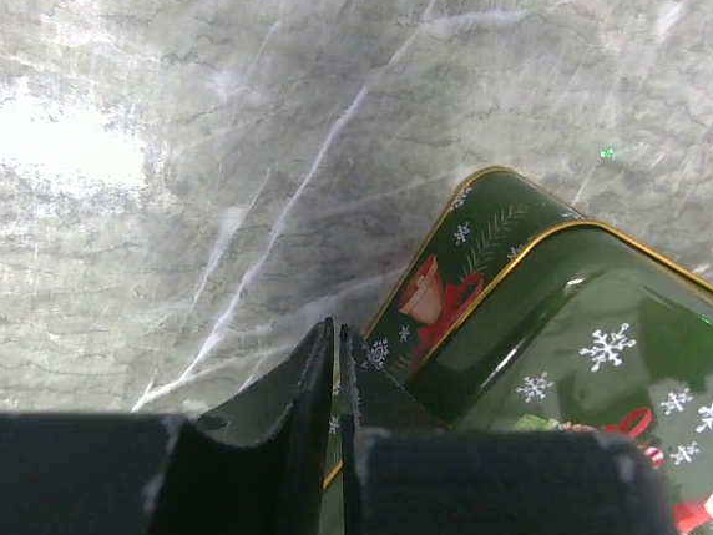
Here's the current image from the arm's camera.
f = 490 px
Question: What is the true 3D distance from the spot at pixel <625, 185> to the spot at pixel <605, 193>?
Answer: 0.8 cm.

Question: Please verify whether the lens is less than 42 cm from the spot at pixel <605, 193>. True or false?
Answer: True.

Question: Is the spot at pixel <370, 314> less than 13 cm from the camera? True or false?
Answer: False.

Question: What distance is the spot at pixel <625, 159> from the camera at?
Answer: 16.6 cm.

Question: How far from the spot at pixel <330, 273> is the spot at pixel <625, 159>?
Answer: 10.8 cm.

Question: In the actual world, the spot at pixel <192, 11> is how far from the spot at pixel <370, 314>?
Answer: 10.5 cm.

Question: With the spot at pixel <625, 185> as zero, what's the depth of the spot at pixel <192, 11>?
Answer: -5.4 cm.

